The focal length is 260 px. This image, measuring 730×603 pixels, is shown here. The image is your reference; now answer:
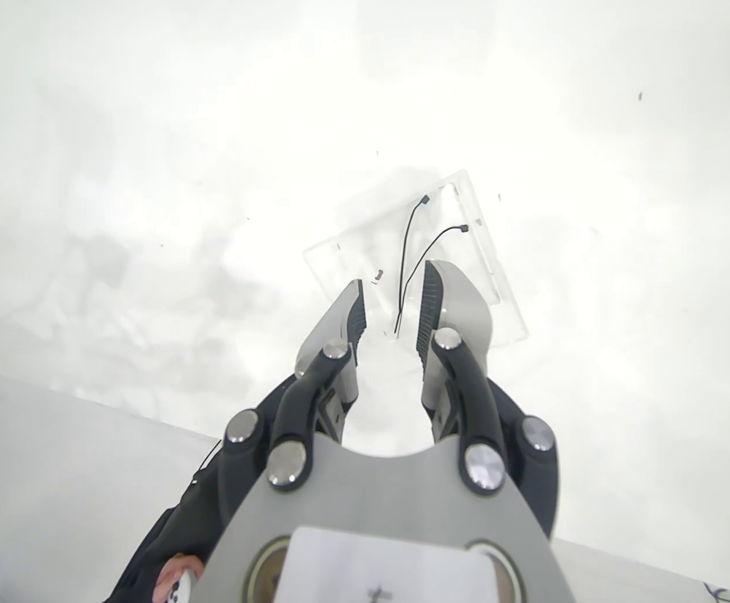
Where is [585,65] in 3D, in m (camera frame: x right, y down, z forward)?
(0.110, -0.118, 0.110)

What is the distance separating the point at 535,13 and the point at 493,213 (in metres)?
0.095

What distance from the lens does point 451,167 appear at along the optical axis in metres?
0.142

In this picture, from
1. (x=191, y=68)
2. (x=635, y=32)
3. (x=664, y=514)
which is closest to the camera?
(x=635, y=32)

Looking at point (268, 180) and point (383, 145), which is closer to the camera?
point (383, 145)

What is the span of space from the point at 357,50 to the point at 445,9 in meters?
0.048

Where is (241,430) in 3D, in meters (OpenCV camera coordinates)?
(-0.030, 0.031, 0.071)

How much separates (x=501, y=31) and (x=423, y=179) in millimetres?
78

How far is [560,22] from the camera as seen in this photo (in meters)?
0.106

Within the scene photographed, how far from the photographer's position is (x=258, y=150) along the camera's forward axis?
0.165 m

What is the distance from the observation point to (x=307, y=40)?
0.135m

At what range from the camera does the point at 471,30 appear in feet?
0.379

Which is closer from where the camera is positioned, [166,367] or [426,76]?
[426,76]

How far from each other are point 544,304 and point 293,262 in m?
0.175

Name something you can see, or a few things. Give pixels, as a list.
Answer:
- clear shallow tray (505, 306)

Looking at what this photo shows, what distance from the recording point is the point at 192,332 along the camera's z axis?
241mm

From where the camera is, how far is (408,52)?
126 mm

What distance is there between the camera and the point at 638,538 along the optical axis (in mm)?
222
